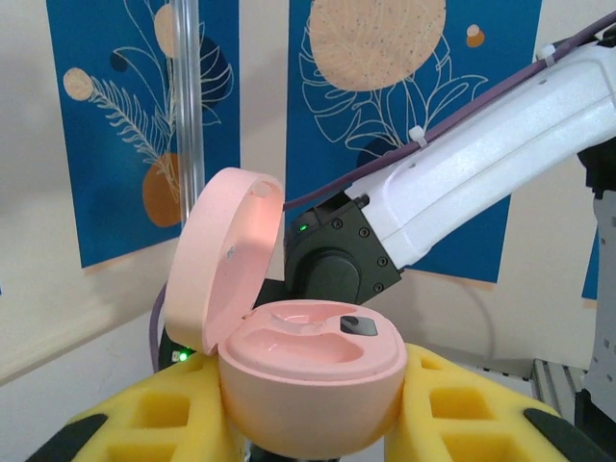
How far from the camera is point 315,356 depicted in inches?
2.82

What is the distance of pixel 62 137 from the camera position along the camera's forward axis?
1.976ft

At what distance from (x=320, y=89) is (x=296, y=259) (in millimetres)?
565

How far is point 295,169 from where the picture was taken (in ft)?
2.530

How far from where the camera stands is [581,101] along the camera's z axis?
221mm

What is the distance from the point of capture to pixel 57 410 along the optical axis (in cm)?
50.1

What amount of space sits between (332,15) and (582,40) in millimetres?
519

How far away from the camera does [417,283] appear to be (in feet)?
2.340

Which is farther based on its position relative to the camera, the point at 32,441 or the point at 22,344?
the point at 22,344

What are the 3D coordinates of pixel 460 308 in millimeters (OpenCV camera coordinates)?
(277, 142, 688)

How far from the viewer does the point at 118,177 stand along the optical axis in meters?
0.709

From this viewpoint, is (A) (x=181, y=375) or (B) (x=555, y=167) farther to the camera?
(B) (x=555, y=167)

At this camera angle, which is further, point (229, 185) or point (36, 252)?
point (36, 252)

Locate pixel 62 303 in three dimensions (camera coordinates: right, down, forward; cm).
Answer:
(-41.8, 12.4, 63.5)

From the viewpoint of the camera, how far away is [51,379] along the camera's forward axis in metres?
0.561

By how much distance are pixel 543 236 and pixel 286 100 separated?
1.707ft

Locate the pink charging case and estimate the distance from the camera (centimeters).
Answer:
(308, 371), 6.3 centimeters

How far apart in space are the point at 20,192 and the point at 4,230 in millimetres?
60
